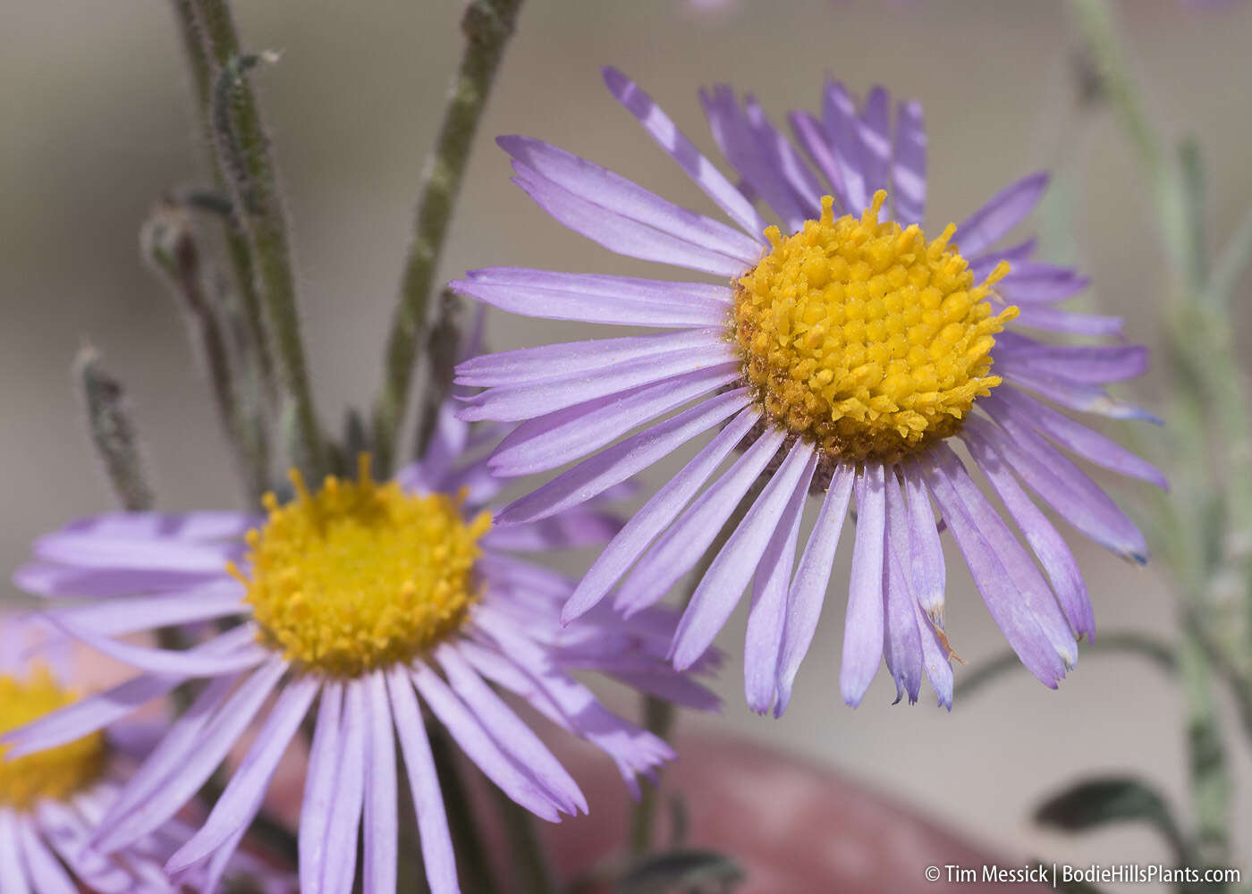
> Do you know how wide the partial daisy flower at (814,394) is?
3.6cm.
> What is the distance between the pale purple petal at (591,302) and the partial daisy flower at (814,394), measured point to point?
1.1cm.
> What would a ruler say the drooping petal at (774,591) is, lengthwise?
1.2cm.
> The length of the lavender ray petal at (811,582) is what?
1.2cm.
